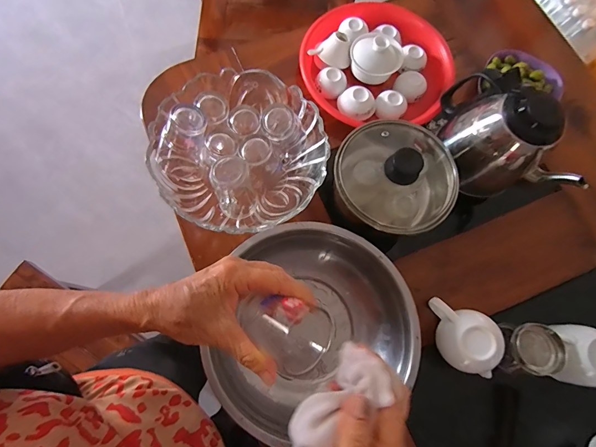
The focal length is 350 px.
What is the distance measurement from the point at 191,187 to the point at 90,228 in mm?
953

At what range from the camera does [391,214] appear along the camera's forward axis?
0.512 metres

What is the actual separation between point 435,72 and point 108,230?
1125mm

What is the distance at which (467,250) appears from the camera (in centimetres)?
55.7

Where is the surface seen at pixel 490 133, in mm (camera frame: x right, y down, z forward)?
(254, -120, 494)

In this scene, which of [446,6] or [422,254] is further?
[446,6]

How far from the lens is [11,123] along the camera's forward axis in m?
1.251

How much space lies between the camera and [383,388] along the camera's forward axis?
9.77 inches

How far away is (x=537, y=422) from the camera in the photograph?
507 millimetres

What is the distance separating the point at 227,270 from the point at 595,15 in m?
1.601

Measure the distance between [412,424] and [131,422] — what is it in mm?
370

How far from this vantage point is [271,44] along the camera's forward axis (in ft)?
2.102

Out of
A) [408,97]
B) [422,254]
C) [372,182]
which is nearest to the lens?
[372,182]

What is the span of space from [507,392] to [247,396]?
34.9 centimetres

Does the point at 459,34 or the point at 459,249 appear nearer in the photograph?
the point at 459,249

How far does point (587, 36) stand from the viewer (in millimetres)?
1278

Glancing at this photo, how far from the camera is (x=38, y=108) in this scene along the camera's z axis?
4.226 ft

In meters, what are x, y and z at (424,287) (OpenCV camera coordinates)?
(0.179, 0.092, 0.522)

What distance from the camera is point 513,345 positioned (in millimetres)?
471

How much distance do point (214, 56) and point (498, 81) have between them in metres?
0.430

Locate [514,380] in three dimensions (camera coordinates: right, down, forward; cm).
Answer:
(28.8, 21.1, 50.1)

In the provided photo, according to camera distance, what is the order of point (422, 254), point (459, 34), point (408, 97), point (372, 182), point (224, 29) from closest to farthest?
point (372, 182), point (422, 254), point (408, 97), point (459, 34), point (224, 29)
